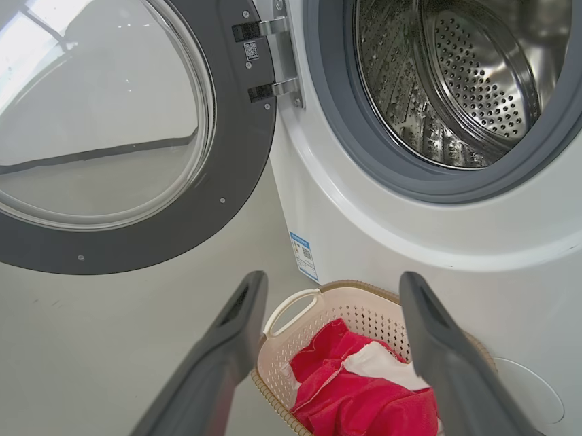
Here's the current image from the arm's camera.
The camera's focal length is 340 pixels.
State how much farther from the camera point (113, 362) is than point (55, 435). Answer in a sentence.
It's 113 mm deeper.

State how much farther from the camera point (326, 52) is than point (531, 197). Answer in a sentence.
It's 150 mm deeper.

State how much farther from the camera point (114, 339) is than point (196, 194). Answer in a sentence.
It's 229 mm deeper.

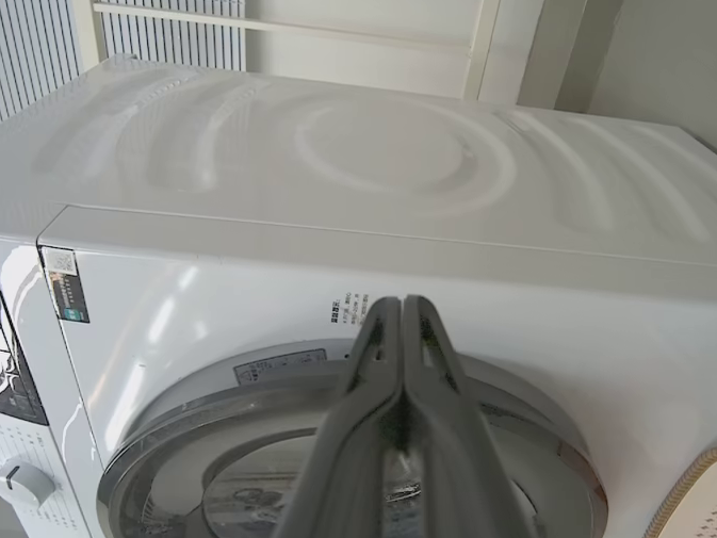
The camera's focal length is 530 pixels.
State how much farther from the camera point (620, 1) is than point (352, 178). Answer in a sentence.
It's 468 mm deeper.

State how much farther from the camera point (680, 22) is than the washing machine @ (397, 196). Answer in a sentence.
It's 318 mm deeper.

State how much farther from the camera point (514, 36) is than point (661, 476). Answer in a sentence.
It's 658 mm deeper.

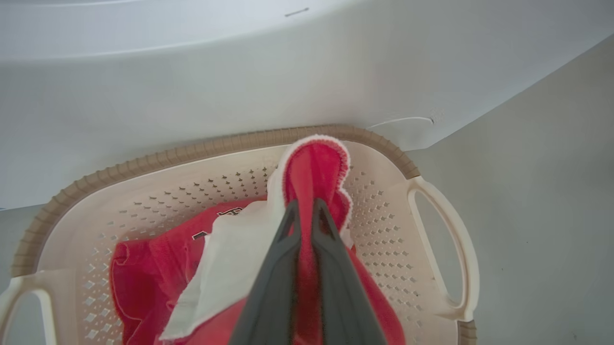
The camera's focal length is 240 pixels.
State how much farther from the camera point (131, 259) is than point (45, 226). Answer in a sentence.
It's 67 mm deeper.

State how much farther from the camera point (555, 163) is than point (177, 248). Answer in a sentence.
It's 195 mm deeper.

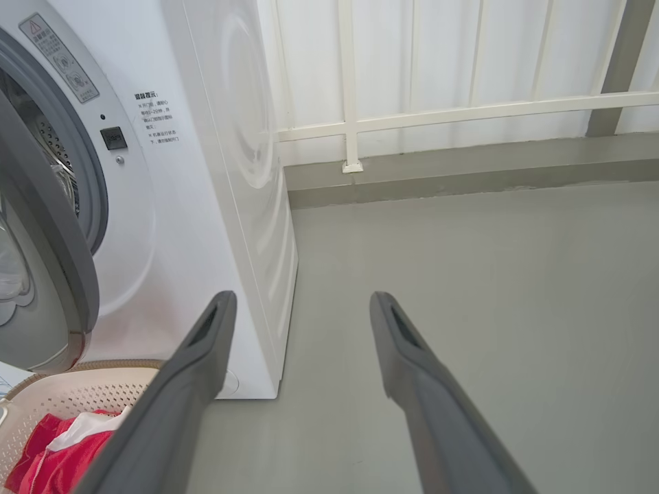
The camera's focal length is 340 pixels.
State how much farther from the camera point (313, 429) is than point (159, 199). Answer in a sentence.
It's 179 mm deeper.

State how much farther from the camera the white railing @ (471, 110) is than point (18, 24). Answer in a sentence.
It's 944 mm deeper.

